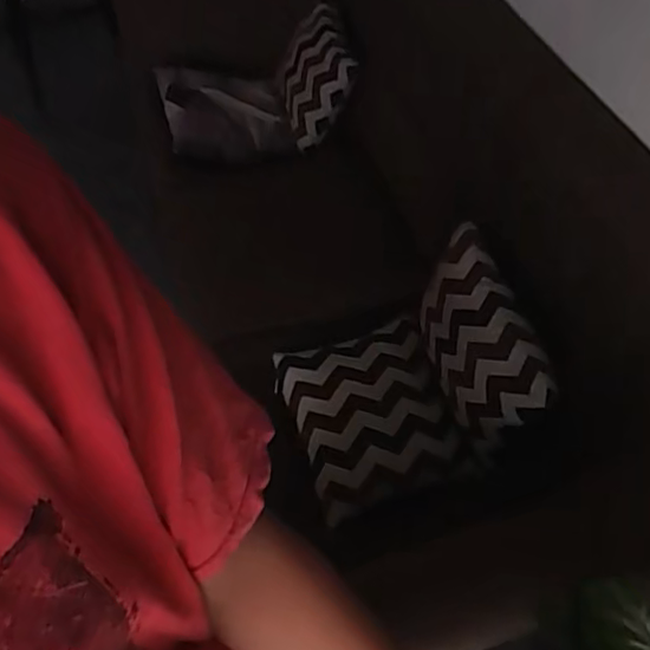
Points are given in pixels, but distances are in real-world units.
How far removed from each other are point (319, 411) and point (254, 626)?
2.594ft

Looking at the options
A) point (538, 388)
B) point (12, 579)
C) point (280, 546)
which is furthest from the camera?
point (538, 388)

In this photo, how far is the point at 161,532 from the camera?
12.71 inches

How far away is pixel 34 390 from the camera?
23.3cm

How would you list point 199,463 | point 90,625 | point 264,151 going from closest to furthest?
point 90,625 < point 199,463 < point 264,151

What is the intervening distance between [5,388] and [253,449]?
7.77 inches

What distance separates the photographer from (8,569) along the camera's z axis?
0.225 meters

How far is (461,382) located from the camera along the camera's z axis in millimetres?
1123

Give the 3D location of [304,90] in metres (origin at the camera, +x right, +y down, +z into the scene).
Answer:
(-0.051, -0.582, 1.688)

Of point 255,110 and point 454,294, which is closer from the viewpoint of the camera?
point 454,294

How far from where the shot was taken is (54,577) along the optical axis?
0.796 feet

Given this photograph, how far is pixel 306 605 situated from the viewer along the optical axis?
17.02 inches

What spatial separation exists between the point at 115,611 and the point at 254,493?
127mm

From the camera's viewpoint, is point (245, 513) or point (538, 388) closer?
point (245, 513)

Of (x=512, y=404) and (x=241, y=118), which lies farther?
(x=241, y=118)

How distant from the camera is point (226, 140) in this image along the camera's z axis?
1.777m

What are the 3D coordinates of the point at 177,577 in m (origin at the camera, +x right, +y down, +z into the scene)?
(-0.075, 0.129, 0.349)

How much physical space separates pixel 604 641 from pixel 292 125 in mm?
1456

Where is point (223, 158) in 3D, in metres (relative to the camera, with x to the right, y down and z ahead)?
(-0.265, -0.435, 1.784)

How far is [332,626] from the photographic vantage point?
43.7 cm

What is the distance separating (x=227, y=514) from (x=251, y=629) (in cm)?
10.8

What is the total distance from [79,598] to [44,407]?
76 millimetres

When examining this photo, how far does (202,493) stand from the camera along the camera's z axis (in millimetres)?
355
